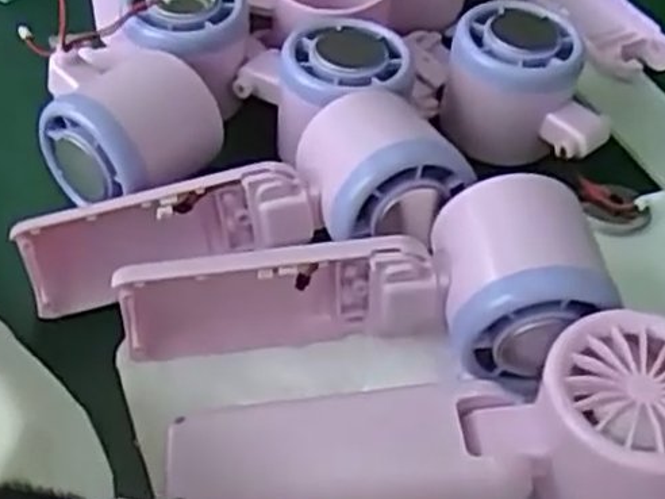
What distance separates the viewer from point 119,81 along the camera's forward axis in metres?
0.39

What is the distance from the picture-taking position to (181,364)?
34.1cm

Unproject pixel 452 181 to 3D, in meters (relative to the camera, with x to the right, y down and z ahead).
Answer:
(0.043, -0.024, 0.347)

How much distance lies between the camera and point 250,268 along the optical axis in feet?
1.03

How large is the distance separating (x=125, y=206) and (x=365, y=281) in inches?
3.56

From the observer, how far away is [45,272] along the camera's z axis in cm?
34.5

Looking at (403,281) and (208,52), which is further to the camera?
(208,52)

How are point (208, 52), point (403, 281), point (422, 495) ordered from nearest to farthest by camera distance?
point (422, 495)
point (403, 281)
point (208, 52)

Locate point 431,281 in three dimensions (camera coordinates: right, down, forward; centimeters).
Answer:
(3.3, 1.1, 32.6)

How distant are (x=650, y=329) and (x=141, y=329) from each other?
0.542 feet

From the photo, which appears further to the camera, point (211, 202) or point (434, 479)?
point (211, 202)

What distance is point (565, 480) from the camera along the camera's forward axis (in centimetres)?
28.3

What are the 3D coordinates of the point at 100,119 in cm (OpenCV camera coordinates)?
(-8.7, -4.9, 35.3)

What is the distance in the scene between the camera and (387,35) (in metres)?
0.40

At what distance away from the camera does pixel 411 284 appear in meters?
0.32

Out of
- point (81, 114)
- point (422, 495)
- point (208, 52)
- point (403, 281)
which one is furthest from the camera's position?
point (208, 52)

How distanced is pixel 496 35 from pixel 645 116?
108 mm

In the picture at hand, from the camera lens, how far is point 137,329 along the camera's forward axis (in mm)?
331

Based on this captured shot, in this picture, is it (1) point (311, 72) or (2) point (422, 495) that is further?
(1) point (311, 72)

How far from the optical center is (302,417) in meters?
0.30

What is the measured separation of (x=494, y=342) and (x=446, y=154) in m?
0.07

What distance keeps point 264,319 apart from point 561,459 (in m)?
0.11

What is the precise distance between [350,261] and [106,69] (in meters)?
0.14
